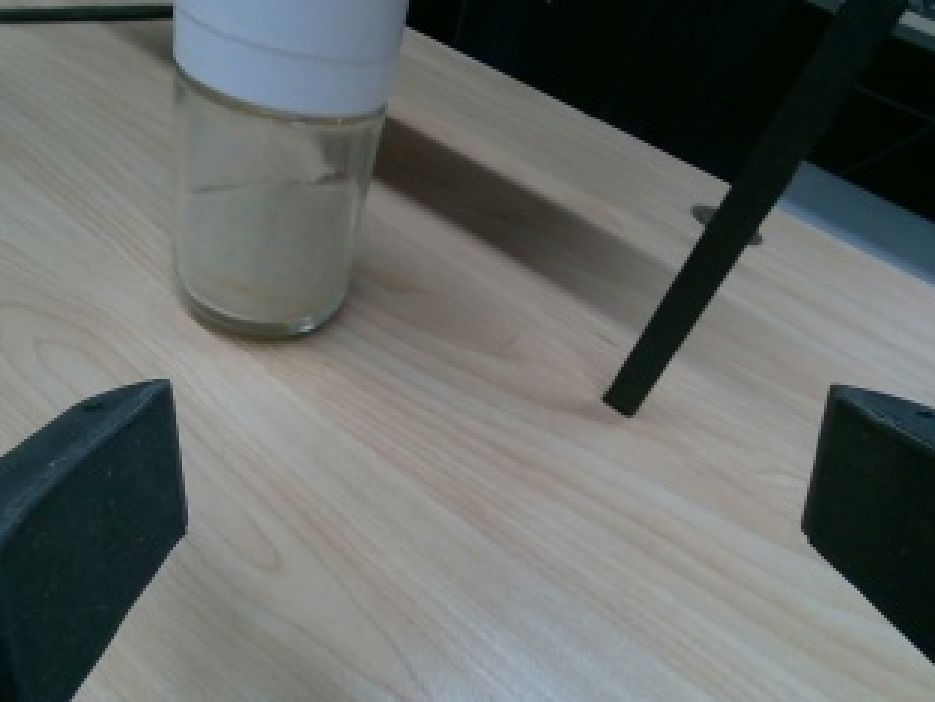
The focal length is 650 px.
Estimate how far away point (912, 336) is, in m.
0.260
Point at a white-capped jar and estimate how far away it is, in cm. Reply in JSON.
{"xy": [285, 61], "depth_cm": 11.7}
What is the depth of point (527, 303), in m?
0.205
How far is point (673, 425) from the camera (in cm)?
17.8
